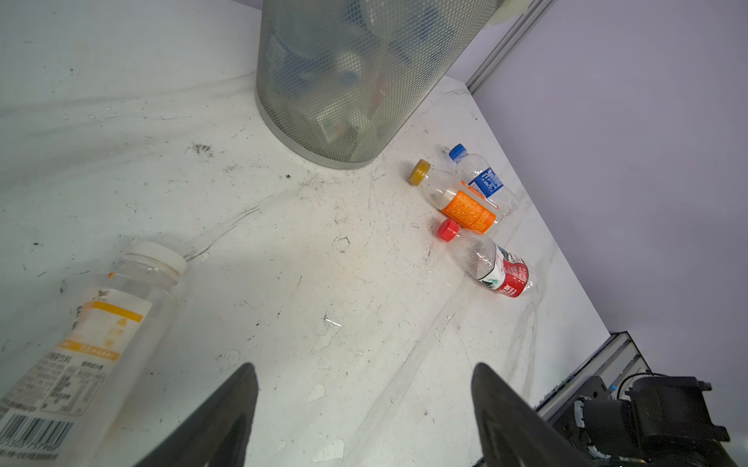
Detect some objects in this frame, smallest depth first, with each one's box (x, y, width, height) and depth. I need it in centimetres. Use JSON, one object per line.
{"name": "clear plastic bottle", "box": [0, 241, 186, 226], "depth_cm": 14.0}
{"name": "metal mesh trash bin", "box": [256, 0, 247, 169], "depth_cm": 28.3}
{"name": "clear plastic bottle", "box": [438, 219, 99, 78], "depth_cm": 40.2}
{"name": "clear plastic bottle", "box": [409, 159, 94, 75], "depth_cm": 42.5}
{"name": "clear plastic bottle", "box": [449, 144, 69, 72], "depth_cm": 50.0}

